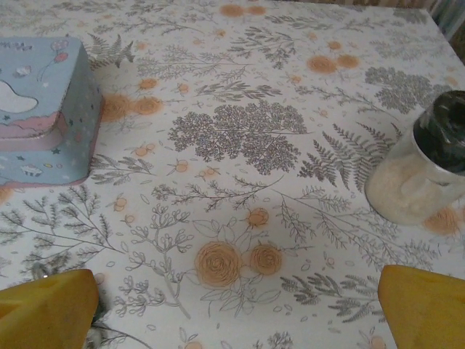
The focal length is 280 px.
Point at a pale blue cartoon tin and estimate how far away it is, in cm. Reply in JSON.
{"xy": [40, 109], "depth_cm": 22.5}
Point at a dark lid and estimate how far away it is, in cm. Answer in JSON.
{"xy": [439, 141], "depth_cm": 19.0}
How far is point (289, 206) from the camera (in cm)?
27.3
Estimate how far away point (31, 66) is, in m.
0.250
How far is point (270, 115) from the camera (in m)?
0.336
